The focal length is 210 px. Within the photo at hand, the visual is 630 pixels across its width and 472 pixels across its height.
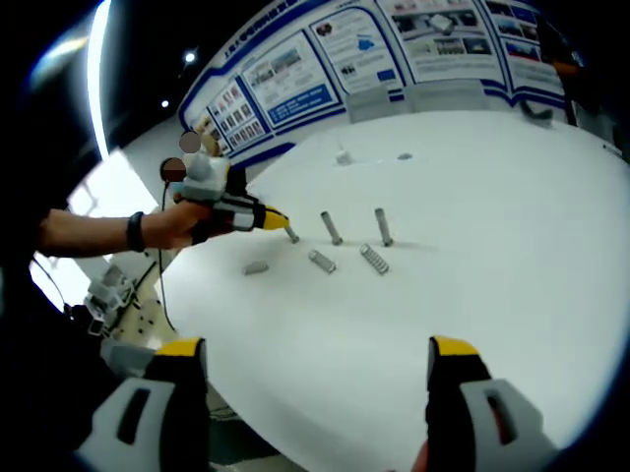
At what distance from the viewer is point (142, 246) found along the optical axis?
0.734ft

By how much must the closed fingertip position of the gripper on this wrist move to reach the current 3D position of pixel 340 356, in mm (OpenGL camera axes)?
(18, -54, -63)

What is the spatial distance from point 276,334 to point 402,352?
0.502ft

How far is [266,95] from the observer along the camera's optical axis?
2.163 meters

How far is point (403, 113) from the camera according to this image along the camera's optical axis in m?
1.657

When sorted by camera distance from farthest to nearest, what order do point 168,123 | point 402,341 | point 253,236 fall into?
point 168,123 > point 253,236 > point 402,341

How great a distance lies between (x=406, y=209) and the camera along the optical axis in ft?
1.017

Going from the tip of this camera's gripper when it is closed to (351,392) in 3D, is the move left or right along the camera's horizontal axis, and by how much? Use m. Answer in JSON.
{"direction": "right", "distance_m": 0.027}

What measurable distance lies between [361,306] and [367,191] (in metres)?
0.254

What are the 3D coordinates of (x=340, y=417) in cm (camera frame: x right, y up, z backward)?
(2.0, -15.9, -13.9)

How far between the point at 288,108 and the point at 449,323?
109.28 inches

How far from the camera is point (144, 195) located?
115.24 inches

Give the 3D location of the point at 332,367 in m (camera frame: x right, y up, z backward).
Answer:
(0.014, -0.125, -0.182)

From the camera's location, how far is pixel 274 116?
2392mm

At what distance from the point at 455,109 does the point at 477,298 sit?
0.963 meters

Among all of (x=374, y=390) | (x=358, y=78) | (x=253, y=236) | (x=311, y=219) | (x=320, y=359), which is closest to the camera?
(x=374, y=390)

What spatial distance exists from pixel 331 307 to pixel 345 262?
0.237 feet

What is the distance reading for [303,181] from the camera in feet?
1.920

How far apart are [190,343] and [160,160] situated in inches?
187.08

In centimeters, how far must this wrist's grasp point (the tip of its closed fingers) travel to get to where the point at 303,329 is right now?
11.5

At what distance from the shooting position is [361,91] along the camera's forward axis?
1.534 metres

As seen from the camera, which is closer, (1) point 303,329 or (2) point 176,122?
(1) point 303,329

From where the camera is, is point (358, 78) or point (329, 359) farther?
point (358, 78)

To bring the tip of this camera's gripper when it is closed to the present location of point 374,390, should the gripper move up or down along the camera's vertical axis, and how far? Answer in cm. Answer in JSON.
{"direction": "down", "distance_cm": 7.2}

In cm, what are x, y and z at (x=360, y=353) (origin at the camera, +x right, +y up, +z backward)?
(4.2, -10.9, -18.3)

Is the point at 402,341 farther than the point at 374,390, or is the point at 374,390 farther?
the point at 402,341

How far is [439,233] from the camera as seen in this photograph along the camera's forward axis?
24.7 centimetres
